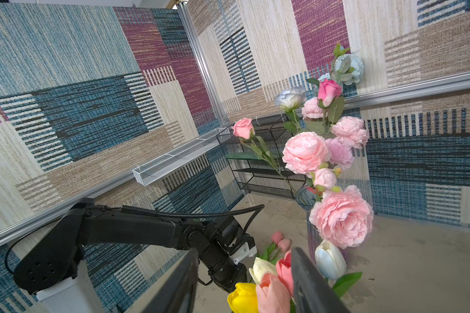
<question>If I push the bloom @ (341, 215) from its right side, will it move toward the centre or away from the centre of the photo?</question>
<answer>toward the centre</answer>
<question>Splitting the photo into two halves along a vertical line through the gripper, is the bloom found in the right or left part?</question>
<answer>right</answer>
